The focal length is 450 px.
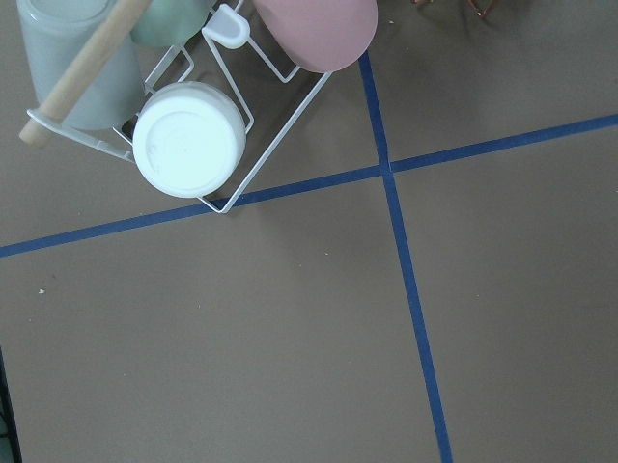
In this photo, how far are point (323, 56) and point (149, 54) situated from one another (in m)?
0.193

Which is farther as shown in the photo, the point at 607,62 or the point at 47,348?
the point at 47,348

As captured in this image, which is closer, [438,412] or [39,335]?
[438,412]

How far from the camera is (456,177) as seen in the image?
1.295 ft

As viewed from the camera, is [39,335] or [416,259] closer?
[416,259]

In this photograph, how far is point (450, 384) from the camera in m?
0.395

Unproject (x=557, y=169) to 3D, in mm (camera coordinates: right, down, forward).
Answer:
(214, -56, 386)

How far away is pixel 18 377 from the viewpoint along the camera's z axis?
434 mm

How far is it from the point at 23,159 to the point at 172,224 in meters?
0.163

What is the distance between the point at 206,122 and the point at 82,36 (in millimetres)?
93

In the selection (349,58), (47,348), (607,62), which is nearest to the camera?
(349,58)

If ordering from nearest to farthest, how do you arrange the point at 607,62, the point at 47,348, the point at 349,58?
1. the point at 349,58
2. the point at 607,62
3. the point at 47,348

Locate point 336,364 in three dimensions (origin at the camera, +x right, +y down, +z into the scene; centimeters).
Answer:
(2.4, 11.7, 40.5)

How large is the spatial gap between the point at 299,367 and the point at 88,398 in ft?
0.676

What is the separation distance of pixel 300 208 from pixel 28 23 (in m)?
0.237

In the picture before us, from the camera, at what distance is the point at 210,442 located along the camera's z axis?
0.416m

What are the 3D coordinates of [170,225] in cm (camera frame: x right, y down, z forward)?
(-13.0, -0.8, 42.0)

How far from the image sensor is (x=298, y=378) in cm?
40.8

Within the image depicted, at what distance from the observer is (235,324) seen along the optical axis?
0.414m

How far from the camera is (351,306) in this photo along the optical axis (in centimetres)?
40.4

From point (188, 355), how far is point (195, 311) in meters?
0.042

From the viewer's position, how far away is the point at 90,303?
1.402ft

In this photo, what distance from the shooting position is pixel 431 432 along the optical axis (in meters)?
0.397
